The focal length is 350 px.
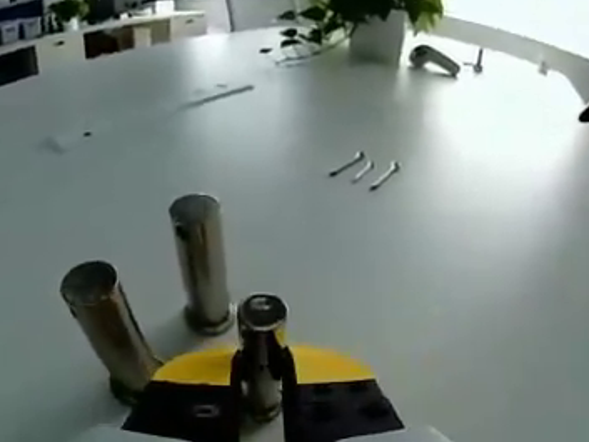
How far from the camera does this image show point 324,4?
69.2 centimetres

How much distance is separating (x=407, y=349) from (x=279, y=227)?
0.113 m

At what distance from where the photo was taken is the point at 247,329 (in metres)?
0.096

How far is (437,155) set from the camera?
1.095 ft

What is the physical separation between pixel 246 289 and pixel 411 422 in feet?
0.350

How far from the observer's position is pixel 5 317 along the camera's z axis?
0.464 ft

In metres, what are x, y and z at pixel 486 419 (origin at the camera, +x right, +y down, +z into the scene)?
(0.087, 0.089, 0.123)

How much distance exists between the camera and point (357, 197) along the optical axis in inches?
10.28

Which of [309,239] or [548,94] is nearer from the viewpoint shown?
[309,239]

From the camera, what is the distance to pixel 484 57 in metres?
1.132

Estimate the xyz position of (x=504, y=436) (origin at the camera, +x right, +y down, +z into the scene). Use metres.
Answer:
(0.095, 0.096, 0.114)

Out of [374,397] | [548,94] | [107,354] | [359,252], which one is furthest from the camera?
[548,94]

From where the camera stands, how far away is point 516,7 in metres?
1.627

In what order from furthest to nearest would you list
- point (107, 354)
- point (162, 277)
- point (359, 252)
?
1. point (359, 252)
2. point (162, 277)
3. point (107, 354)

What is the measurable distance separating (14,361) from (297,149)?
281mm

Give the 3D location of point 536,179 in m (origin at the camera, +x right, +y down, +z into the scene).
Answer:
(0.257, -0.037, 0.309)

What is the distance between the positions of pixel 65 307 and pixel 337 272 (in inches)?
5.98

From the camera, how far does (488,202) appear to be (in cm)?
26.7

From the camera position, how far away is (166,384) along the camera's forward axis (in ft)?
0.266

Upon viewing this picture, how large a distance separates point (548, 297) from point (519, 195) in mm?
130

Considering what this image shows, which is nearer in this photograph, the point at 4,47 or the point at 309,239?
the point at 309,239

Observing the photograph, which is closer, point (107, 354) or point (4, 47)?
point (107, 354)

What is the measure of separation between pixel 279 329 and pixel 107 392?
91 millimetres
